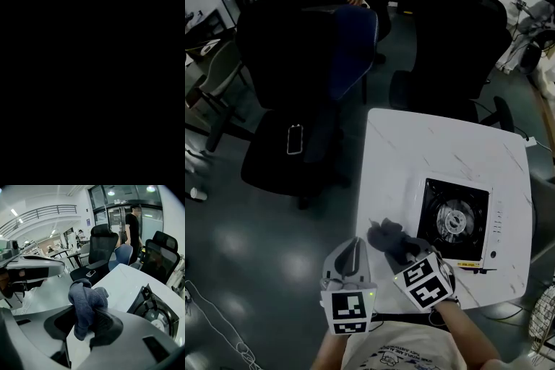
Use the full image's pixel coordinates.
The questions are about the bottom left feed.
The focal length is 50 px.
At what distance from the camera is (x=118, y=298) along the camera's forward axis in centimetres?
22.5

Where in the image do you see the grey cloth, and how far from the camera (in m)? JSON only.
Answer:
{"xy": [87, 300], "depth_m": 0.081}

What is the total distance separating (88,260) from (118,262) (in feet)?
2.23

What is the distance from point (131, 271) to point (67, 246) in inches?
262.68

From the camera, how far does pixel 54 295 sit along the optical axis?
1086 mm

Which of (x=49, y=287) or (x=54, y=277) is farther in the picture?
(x=54, y=277)

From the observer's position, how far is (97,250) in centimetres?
81.8

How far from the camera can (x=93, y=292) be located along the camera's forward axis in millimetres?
92

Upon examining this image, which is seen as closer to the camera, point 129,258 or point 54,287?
point 129,258

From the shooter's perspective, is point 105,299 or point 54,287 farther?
point 54,287

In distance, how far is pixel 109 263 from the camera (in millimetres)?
1155

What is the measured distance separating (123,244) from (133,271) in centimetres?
95.7

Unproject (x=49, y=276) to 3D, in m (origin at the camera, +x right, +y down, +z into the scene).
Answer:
(-0.076, -0.003, 0.079)

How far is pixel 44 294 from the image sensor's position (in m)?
1.11

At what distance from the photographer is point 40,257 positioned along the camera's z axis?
0.266ft

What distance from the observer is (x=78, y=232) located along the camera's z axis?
3.08m

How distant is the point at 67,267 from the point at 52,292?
1.20 meters

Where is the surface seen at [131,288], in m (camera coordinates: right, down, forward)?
(0.205, 0.057, 0.255)
